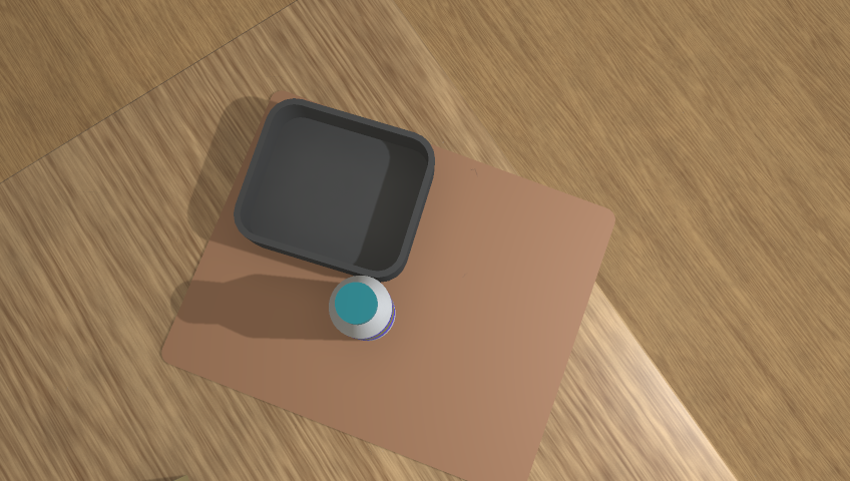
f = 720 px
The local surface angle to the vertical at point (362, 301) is 90°.
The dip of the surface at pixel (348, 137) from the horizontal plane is 0°.
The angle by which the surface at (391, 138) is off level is 89°.
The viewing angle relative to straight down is 9°.
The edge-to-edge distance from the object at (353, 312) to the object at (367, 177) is 0.004 m.
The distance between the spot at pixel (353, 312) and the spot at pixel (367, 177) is 0.169 m.
